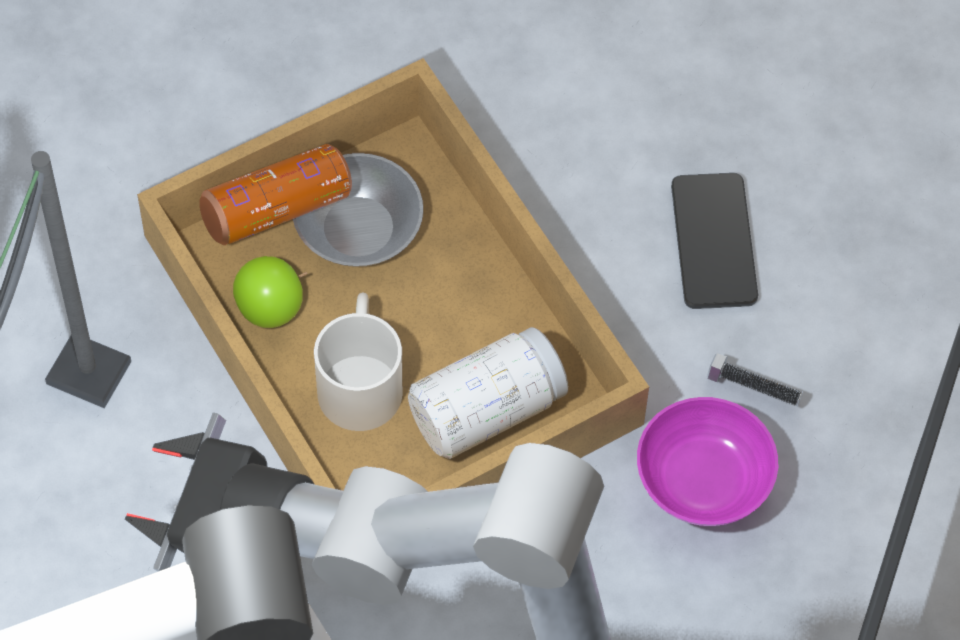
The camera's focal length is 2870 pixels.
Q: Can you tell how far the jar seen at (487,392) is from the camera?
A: 8.3 feet
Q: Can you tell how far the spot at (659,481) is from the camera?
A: 8.4 feet
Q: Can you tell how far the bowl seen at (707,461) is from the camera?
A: 8.4 feet
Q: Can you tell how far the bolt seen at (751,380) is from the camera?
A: 8.5 feet
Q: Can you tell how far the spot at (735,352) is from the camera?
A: 8.6 feet
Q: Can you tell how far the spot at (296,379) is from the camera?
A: 8.5 feet
